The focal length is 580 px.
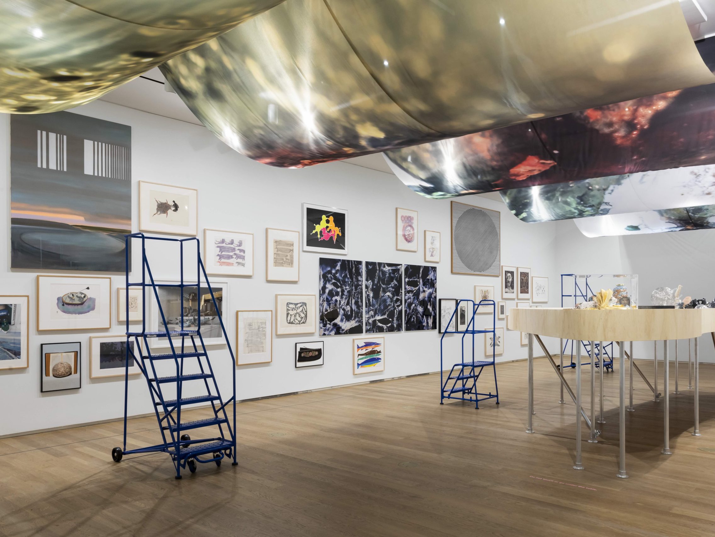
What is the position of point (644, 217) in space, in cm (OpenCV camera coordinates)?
(480, -86, 969)

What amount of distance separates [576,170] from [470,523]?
8.87 feet

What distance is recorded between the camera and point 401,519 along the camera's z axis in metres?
3.32

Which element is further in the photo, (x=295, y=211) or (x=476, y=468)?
(x=295, y=211)

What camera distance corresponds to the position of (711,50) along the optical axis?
316 cm

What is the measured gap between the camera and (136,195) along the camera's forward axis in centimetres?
645

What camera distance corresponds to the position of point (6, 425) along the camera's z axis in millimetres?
5411

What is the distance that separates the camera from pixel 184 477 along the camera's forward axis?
4.20m

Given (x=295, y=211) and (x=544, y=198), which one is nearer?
(x=544, y=198)

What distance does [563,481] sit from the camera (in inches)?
158

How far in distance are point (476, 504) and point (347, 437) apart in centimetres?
200

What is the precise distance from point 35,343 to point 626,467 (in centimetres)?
542

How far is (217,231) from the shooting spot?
23.5 ft

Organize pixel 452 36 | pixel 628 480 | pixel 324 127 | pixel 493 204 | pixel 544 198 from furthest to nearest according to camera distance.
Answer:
pixel 493 204 → pixel 544 198 → pixel 628 480 → pixel 324 127 → pixel 452 36

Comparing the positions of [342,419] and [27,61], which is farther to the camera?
[342,419]

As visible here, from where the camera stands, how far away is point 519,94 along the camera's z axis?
228cm

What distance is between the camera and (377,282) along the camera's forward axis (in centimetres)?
941

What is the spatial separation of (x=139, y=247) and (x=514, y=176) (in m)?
4.12

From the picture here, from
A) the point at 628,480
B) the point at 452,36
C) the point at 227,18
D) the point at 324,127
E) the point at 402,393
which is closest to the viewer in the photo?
the point at 227,18

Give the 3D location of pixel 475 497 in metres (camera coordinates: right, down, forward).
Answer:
(0.75, 1.46, 3.69)

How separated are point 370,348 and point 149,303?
384cm

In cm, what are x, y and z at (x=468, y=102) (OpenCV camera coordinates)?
(46, -68, 238)

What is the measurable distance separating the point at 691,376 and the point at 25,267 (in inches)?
380
